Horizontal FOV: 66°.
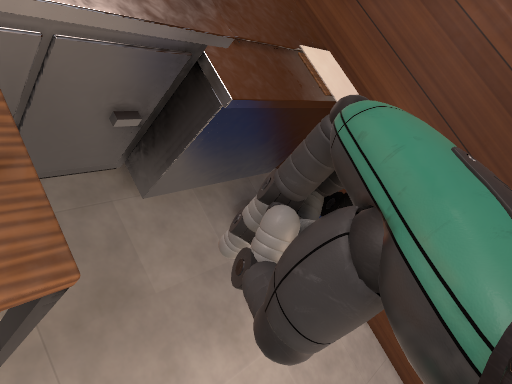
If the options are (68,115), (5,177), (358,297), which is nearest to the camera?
(358,297)

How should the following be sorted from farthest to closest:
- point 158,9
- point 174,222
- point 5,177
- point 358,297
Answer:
1. point 174,222
2. point 158,9
3. point 5,177
4. point 358,297

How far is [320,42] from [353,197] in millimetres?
2265

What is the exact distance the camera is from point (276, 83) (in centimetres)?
159.9

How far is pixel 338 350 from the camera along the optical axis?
2250 mm

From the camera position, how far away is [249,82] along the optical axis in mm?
1466

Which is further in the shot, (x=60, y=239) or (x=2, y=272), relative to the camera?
(x=60, y=239)

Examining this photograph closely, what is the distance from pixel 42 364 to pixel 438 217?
158.2 cm

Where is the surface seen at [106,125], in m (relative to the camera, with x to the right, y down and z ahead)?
(-0.546, -0.243, 1.436)

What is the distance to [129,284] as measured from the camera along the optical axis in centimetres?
168.0

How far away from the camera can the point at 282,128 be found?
6.352 ft

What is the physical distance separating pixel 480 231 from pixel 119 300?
5.615 ft

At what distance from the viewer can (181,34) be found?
45.90 inches

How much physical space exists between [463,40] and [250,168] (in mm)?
1261

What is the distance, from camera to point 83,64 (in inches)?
43.82

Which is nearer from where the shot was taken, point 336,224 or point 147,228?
point 336,224

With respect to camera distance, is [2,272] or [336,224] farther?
[2,272]

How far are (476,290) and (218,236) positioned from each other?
6.861 ft

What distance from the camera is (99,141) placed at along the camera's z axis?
150.7 centimetres

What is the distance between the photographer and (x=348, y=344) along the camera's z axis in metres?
2.328

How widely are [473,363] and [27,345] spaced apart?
5.220 feet

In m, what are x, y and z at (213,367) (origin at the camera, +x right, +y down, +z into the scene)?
(-0.186, 0.768, 1.721)

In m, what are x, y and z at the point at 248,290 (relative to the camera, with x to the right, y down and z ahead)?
(-0.003, 0.036, 0.144)
